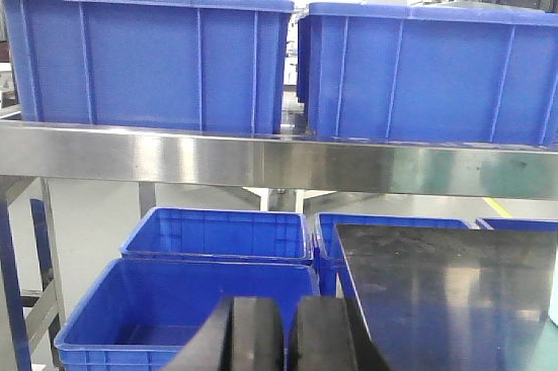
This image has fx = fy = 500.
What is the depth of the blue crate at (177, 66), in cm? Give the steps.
Real size ≈ 32.2 cm
Opposite edges: (14, 66), (283, 66)
Size in pixels = 283 - 14 = 269 px
Distance from the camera = focal length · real size / size in pixels = 500 · 32.2 / 269 = 59.9 cm
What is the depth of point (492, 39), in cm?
60.6
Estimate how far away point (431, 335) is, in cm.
40.2
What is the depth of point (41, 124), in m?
0.592
